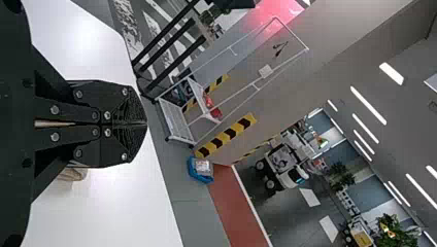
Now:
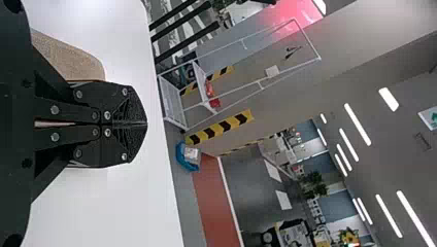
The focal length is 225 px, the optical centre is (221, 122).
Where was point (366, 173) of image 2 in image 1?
[390, 153]
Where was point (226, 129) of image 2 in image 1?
[232, 136]
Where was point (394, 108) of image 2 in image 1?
[400, 82]
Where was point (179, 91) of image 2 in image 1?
[181, 108]
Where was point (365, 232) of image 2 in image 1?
[405, 215]
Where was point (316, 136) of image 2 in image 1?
[331, 126]
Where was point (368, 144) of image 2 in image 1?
[384, 124]
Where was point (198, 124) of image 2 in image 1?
[204, 136]
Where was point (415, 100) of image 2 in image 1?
[418, 69]
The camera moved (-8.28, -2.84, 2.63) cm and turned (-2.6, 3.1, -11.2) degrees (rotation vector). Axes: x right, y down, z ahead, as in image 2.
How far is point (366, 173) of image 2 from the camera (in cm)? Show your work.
Match in image 1: (390, 153)
Lens distortion: small
With the camera's turn undone = (390, 153) rotated by (2.6, -3.1, 11.2) degrees = (363, 171)
Parallax in x = 363 - 366 = -3 px, too small to triangulate
Estimated depth ≈ 739.8 cm
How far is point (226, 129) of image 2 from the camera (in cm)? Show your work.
Match in image 1: (232, 136)
Lens distortion: small
With the camera's turn undone = (232, 136) rotated by (2.6, -3.1, 11.2) degrees = (218, 127)
Parallax in x = 218 - 226 = -8 px, too small to triangulate
Estimated depth ≈ 239.4 cm
